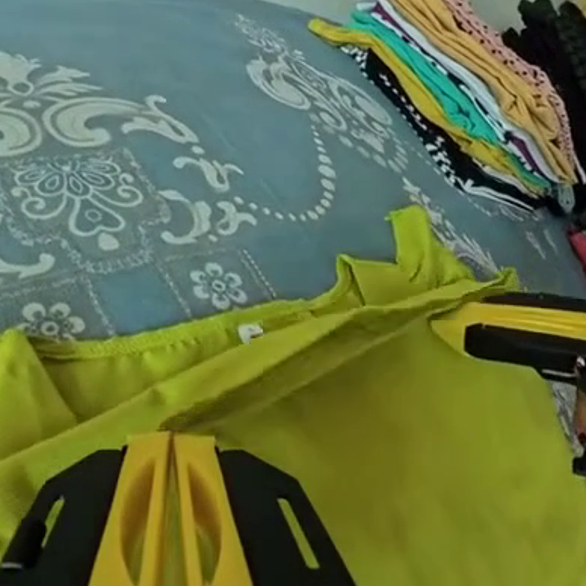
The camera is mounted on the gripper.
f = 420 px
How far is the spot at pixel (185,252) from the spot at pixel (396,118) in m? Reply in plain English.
The estimated distance from the spot at pixel (396,118) to the spot at pixel (185,252) is 0.702 m.
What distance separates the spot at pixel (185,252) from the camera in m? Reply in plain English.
In camera coordinates, the spot at pixel (185,252) has a depth of 0.395 m.
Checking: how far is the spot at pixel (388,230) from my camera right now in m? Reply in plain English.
The photo places the spot at pixel (388,230) at a depth of 0.606 m.
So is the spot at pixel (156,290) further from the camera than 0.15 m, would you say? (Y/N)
Y
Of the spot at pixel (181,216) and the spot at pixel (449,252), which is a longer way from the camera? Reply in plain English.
Of the spot at pixel (181,216) and the spot at pixel (449,252), the more remote from the camera is the spot at pixel (449,252).
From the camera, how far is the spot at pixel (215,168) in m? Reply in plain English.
The distance from the camera to the spot at pixel (215,168) comes out to 0.494 m.
